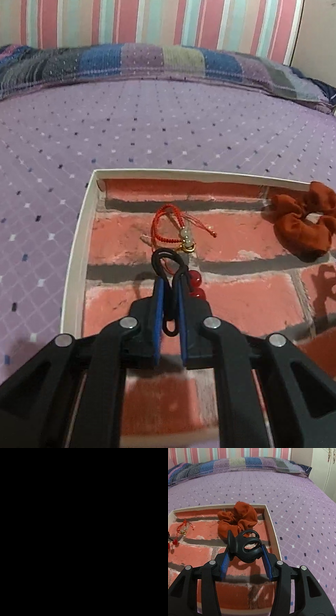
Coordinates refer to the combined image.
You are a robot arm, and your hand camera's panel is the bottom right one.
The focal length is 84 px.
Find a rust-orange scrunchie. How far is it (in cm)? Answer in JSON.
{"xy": [237, 520], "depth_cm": 19.5}
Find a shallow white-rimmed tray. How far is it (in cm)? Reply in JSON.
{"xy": [270, 524], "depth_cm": 18.4}
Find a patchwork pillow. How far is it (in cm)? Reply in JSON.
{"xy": [231, 465], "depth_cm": 66.4}
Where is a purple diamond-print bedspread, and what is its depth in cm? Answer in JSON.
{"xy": [306, 521], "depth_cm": 22.1}
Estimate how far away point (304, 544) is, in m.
0.170
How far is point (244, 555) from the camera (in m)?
0.095
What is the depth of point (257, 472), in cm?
64.4
